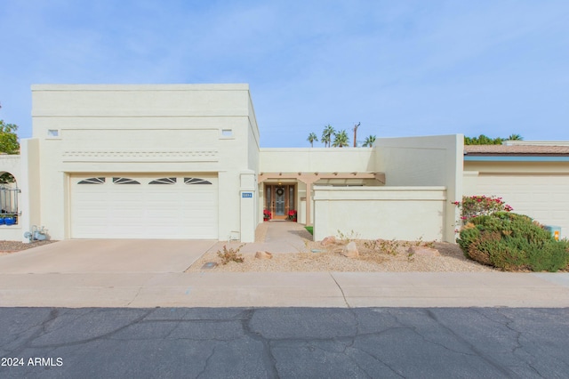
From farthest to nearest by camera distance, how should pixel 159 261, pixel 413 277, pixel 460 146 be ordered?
pixel 460 146 > pixel 159 261 > pixel 413 277

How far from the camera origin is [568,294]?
17.6 ft

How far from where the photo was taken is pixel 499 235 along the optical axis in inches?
282

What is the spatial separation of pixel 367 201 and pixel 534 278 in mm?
5427

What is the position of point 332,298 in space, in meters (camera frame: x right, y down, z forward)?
(0.86, 1.96, 5.13)

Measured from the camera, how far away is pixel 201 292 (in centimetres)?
538

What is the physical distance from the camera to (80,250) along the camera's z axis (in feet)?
29.3

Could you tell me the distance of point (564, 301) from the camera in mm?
5109

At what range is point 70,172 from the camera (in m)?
10.7

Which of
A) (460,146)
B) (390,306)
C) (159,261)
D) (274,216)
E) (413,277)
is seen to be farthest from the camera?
(274,216)

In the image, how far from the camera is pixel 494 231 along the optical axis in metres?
7.36

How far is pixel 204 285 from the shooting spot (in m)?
5.67

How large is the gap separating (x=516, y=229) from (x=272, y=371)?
7149 millimetres

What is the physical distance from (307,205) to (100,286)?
11.9m

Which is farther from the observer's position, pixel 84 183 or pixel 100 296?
pixel 84 183

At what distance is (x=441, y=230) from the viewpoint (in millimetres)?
10633

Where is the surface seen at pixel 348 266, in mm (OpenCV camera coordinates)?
(1558, 1885, 6977)

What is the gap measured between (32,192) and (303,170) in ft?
44.8

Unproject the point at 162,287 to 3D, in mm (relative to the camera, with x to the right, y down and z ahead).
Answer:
(-2374, 1908, 5527)

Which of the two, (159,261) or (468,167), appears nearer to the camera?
(159,261)

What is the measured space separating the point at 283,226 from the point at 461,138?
31.5ft

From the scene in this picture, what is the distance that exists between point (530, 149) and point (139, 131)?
1506 centimetres

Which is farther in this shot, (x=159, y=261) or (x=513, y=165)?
(x=513, y=165)
